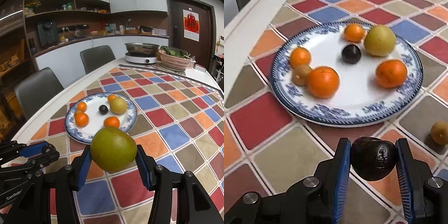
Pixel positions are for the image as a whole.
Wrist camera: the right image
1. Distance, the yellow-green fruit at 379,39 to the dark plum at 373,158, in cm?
21.4 cm
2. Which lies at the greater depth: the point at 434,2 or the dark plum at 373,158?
the point at 434,2
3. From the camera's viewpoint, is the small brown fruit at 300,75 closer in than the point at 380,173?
no
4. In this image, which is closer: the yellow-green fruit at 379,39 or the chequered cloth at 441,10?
the yellow-green fruit
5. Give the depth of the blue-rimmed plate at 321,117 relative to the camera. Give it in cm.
22.9 cm
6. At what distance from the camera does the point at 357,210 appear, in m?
0.179 m
